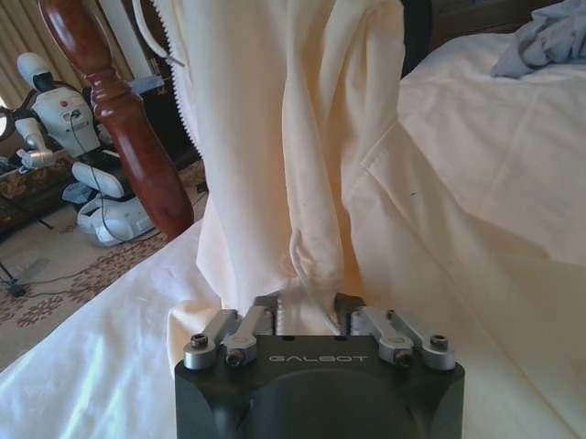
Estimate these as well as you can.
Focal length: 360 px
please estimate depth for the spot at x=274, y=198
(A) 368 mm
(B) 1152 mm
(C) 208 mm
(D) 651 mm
C
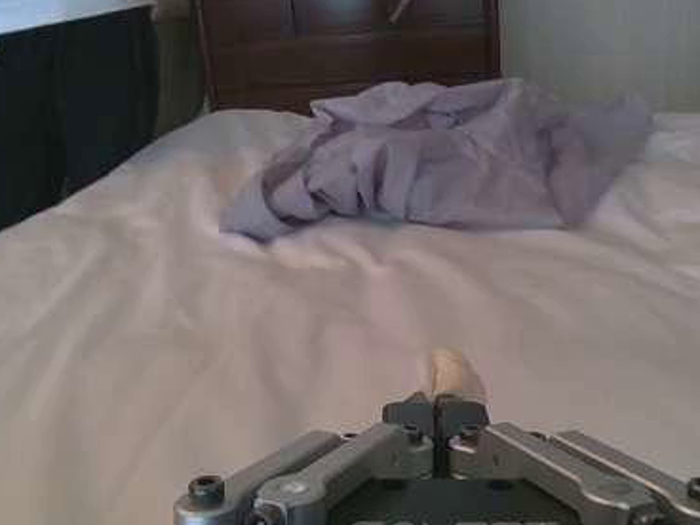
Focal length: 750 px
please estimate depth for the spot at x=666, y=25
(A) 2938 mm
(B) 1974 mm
A
